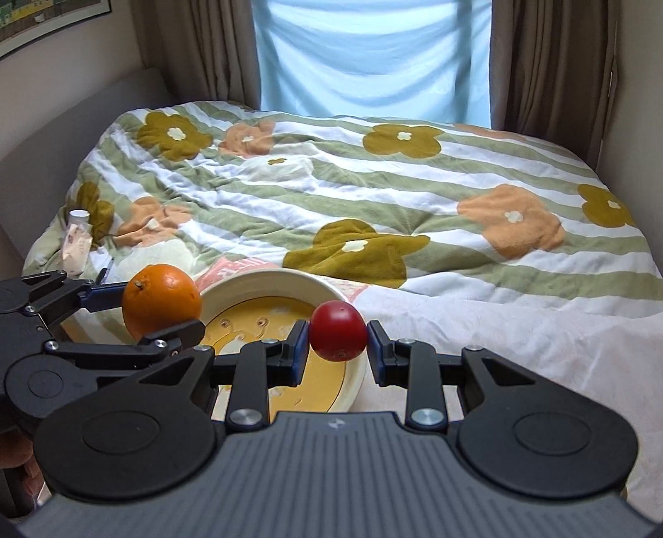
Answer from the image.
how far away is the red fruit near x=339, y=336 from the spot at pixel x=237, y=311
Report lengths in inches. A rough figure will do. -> Approximately 9 in.
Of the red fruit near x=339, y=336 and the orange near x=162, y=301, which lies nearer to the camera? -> The red fruit.
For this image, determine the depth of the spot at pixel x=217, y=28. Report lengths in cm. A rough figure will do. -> Approximately 106 cm.
